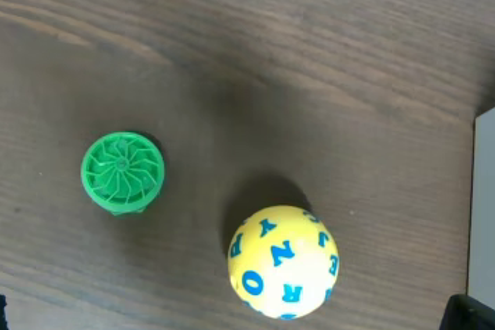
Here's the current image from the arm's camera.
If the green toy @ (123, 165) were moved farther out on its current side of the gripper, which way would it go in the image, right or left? left
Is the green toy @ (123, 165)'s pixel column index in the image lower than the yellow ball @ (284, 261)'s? yes
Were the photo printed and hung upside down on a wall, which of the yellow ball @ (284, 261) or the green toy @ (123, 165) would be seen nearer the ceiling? the yellow ball
